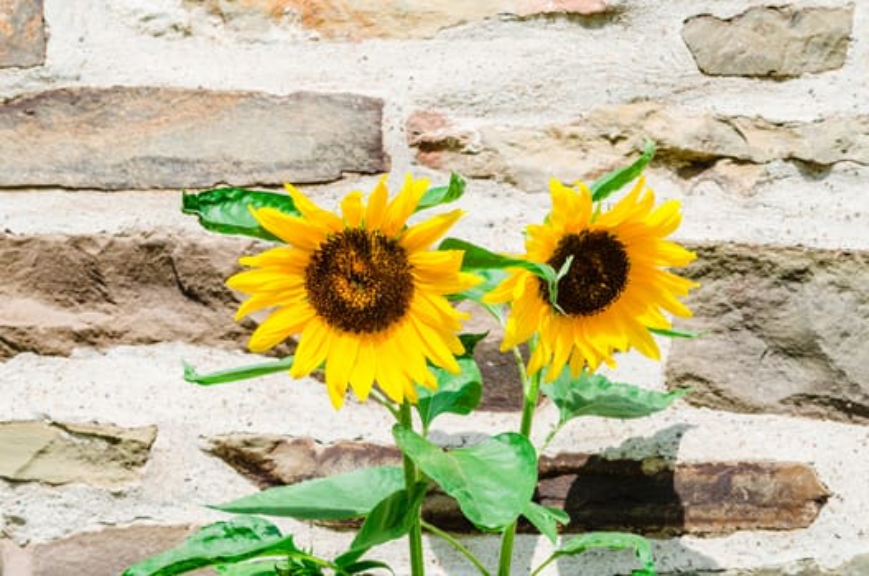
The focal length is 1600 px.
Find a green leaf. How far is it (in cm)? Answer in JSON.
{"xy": [325, 496], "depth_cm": 114.1}
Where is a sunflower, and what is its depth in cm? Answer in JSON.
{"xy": [359, 292], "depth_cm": 105.7}
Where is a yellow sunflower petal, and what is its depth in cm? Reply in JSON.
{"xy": [280, 326], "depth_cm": 105.3}
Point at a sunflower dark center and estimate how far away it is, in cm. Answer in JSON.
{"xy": [359, 282], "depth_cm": 105.1}
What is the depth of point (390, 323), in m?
1.064
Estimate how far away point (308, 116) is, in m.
1.303
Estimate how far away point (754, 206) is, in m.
1.329
